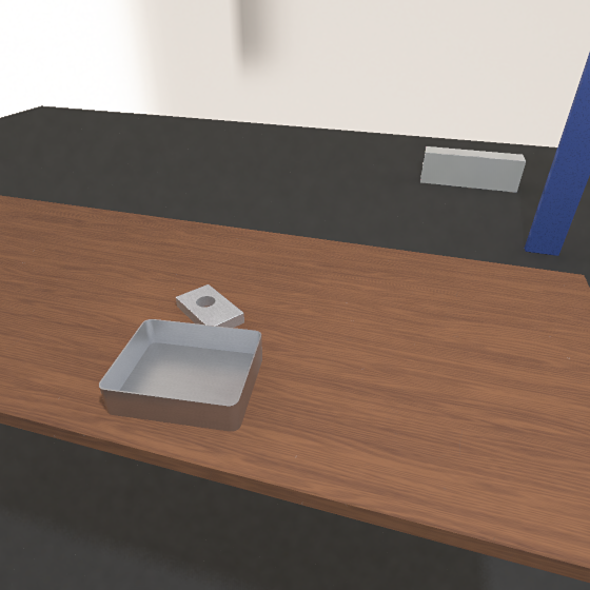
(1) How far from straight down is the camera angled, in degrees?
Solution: 56
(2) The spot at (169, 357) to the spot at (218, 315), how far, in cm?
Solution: 11.1
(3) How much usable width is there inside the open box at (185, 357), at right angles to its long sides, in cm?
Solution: 15.2
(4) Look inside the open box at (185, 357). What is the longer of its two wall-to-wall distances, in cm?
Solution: 18.8
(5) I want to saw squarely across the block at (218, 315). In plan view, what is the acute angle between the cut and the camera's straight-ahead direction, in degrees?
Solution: 50
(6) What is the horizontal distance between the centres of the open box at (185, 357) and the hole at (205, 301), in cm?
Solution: 17.9
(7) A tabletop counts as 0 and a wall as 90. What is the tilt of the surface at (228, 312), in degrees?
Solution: 1
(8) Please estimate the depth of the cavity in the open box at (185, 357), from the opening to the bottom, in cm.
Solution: 4.7
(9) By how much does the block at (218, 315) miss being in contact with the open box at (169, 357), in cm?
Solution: 2.6
